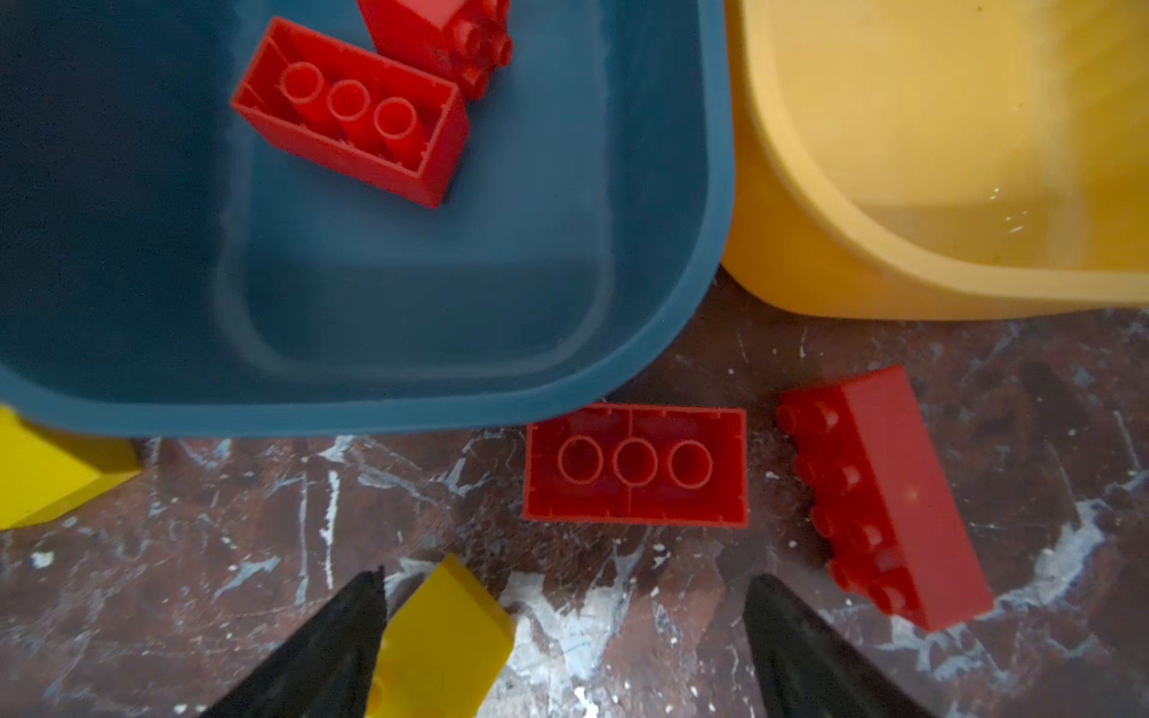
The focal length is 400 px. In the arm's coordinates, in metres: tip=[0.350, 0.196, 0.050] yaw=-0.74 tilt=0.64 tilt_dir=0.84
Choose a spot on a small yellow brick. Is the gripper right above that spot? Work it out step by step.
Small yellow brick: pixel (441, 635)
Spot straight below the gripper: (564, 547)
Gap right in the picture ~ -0.033 m
Gap up in the picture ~ -0.017 m
Picture right, in the arm's axes = (cos(yaw), sin(yaw)) = (cos(-0.74), sin(-0.74)) = (0.738, -0.674)
Picture up, in the arm's axes = (-sin(yaw), cos(yaw)) = (0.674, 0.738)
Move = gap right * picture right + gap up * picture up = -0.033 * (0.738, -0.674) + (-0.017) * (0.674, 0.738) = (-0.036, 0.010) m
Goal = tip + move = (0.350, 0.196) + (-0.036, 0.010) = (0.314, 0.206) m
Distance to move = sqrt((-0.036)**2 + 0.010**2) = 0.037 m
Lined up (within 0.02 m)? 0.037 >= 0.02, so no
